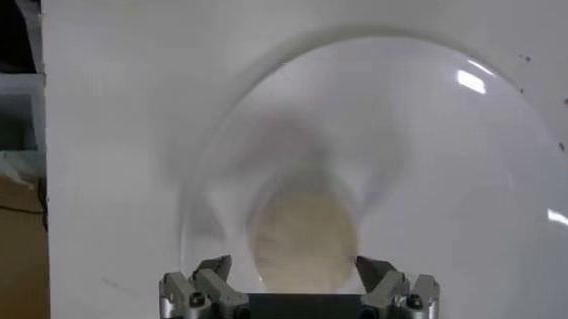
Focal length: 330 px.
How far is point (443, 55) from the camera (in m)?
0.254
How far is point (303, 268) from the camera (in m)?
0.260
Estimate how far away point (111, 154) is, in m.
0.252
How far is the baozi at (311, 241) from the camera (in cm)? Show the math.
Actual span ~ 8.5 cm
Opposite edges: (251, 241), (357, 241)
Span in the image = 357 - 251 = 106 px
Depth = focal length * actual span / span in the image = 330 * 8.5 / 106 = 26.5 cm
